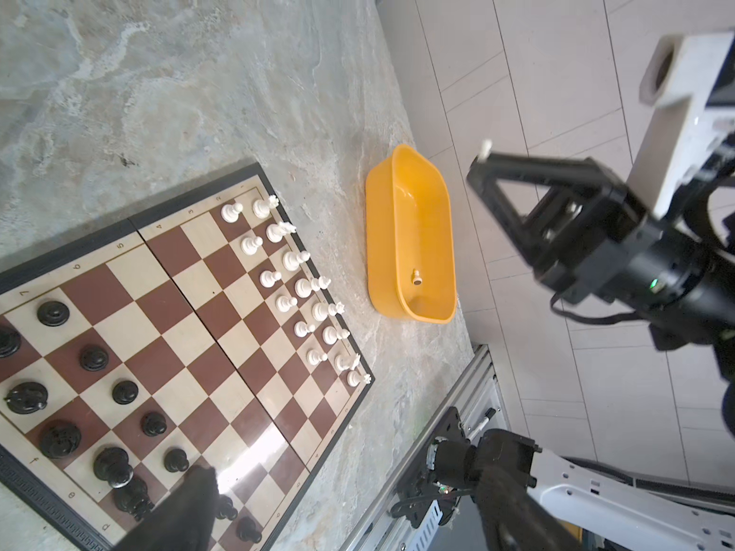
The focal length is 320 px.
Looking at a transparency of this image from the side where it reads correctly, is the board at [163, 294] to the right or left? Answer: Left.
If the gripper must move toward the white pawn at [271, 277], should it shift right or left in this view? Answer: Left.
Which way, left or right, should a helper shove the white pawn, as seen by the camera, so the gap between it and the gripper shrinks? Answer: Right.
